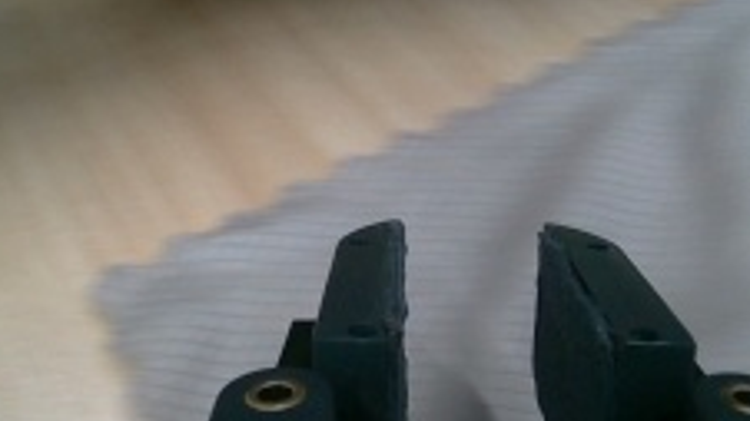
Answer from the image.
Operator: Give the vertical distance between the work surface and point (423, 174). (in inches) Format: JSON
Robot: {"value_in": 0.0}
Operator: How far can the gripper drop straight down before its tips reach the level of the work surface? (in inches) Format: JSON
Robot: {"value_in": 1.1}
